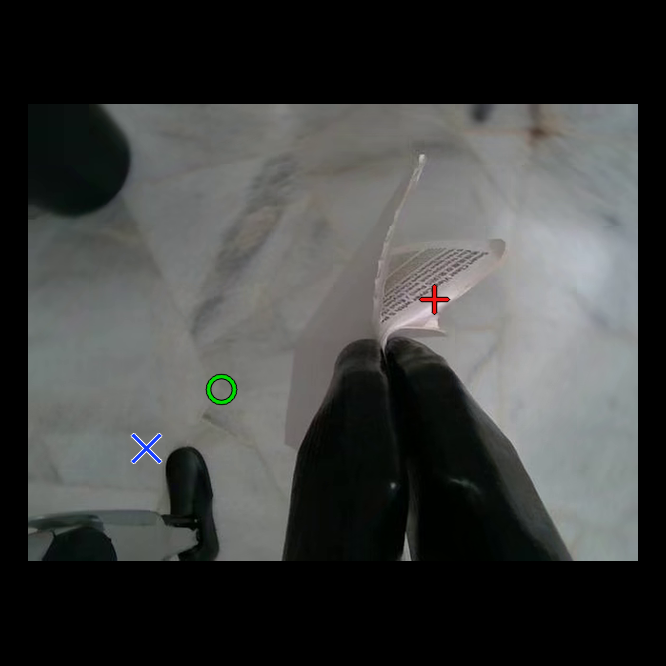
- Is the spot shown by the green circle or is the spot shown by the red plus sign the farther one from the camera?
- The spot shown by the green circle is the more distant one.
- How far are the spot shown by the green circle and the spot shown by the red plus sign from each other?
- Looks like 0.65 meters.
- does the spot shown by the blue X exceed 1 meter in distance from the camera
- No
